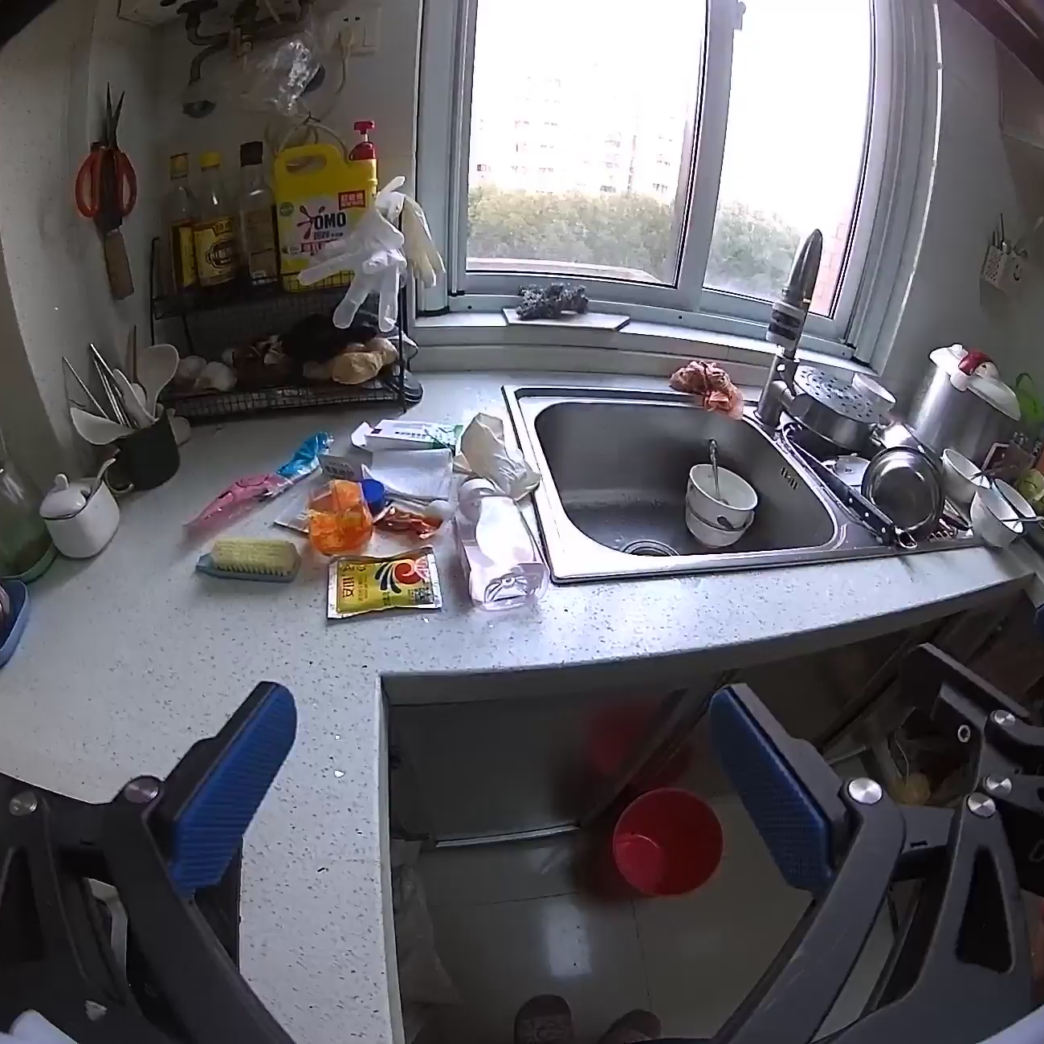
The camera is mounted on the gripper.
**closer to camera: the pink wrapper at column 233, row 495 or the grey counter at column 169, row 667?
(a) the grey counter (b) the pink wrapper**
a

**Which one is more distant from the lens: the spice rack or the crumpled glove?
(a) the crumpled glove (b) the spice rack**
b

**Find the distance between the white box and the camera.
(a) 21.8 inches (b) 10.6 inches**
a

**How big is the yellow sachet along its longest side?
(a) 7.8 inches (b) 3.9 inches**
b

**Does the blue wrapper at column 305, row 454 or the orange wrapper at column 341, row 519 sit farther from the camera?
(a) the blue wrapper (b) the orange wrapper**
a

